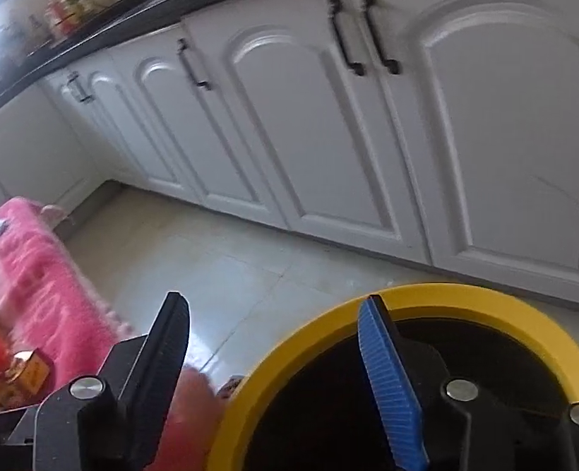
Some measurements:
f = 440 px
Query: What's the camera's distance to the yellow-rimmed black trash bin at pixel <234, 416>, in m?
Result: Somewhere near 0.31 m.
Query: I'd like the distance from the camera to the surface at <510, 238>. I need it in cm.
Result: Around 65 cm.
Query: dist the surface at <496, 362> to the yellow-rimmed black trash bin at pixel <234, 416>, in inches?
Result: Estimated: 8 in.
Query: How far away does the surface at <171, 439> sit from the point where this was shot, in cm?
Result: Its depth is about 26 cm.
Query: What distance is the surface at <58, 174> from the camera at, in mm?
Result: About 1738 mm from the camera.
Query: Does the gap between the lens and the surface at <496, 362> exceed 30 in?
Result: no
